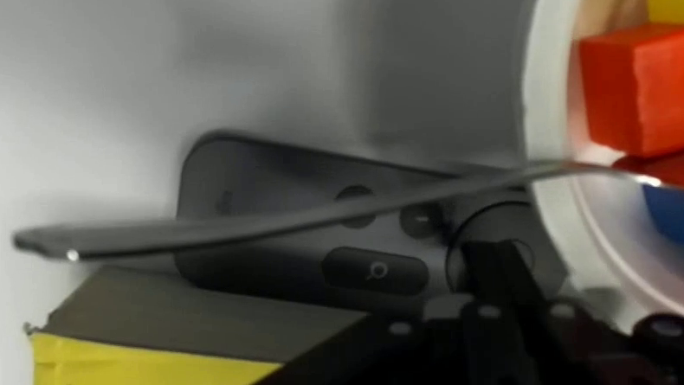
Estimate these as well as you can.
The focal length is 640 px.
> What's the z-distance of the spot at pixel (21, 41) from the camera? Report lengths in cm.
17.4 centimetres
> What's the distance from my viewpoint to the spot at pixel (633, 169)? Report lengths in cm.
14.4 centimetres
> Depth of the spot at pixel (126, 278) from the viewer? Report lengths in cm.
18.6 centimetres
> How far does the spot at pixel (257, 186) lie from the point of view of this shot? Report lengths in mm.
184 millimetres
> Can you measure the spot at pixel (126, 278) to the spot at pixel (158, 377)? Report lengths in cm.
4.0 centimetres
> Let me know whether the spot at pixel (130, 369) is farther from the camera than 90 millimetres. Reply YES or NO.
YES
